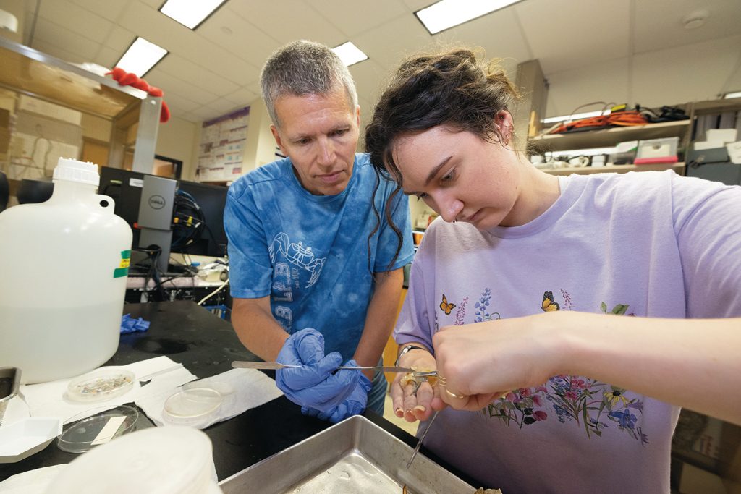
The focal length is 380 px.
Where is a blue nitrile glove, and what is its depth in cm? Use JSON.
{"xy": [312, 372], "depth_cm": 45.9}
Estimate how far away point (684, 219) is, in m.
0.422
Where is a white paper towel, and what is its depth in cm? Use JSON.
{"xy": [78, 410], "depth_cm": 46.5}
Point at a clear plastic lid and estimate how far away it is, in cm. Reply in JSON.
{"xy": [98, 429], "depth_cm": 43.5}
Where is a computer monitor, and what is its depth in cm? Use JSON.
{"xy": [184, 208], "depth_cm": 118.2}
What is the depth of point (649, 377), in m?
0.308
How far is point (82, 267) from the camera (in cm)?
51.6
